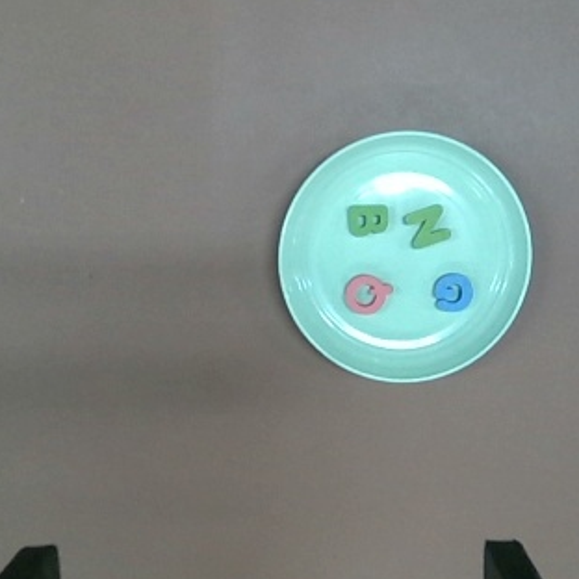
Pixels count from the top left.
The width of the mint plate at pixel [409, 171] is 20 centimeters.
The distance between the lens and the mint plate at pixel [409, 171] is 57 centimeters.
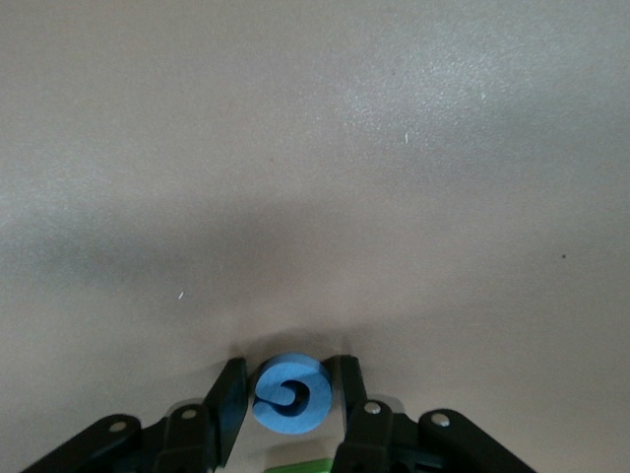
The width of the round blue letter at pixel [292, 397] is 3 centimeters.
The distance between the lens and the round blue letter at pixel [292, 397] is 15 centimeters.
